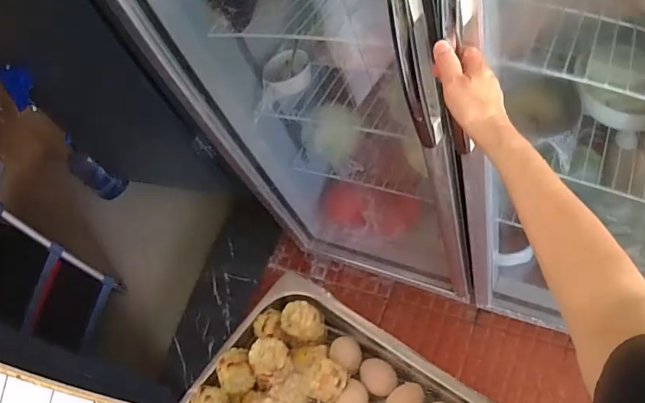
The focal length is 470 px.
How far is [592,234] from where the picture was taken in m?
0.34

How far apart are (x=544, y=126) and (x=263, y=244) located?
3.699 feet

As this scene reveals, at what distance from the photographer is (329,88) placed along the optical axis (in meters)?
1.10

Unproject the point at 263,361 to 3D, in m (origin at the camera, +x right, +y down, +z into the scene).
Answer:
(-0.072, 0.177, 0.516)

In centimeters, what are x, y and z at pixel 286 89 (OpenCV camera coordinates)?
(-9.2, -26.4, 109.1)

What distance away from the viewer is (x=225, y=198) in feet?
5.93

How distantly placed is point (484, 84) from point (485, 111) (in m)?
0.04

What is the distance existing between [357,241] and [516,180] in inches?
40.18

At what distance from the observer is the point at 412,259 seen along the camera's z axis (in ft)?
4.67

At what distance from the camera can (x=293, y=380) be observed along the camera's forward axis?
0.52 metres

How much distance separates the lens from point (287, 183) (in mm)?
1339

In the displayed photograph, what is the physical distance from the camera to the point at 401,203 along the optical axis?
4.418 feet

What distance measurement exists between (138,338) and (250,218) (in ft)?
2.35

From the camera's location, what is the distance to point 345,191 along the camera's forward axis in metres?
1.37

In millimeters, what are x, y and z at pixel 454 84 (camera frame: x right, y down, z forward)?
(125, -120, 447)

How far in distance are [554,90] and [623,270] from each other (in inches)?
24.80

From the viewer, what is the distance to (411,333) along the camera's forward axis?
1.39 metres
